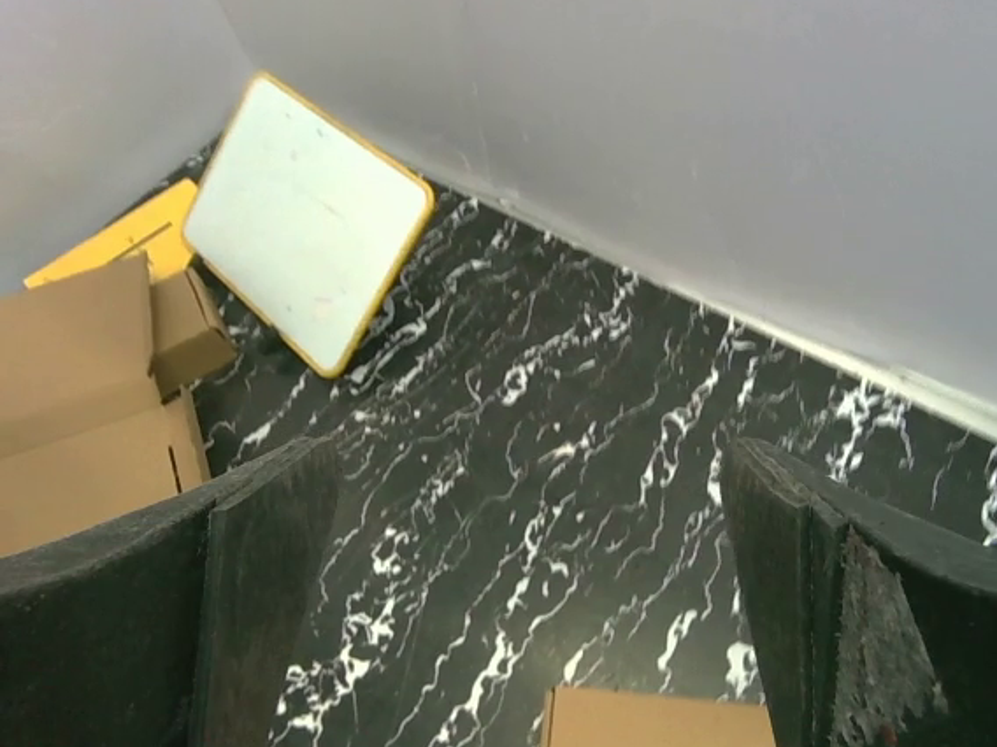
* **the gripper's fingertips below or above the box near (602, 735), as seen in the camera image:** above
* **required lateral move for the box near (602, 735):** right
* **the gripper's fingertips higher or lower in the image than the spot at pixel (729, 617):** higher
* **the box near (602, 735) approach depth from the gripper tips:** 2.0 centimeters
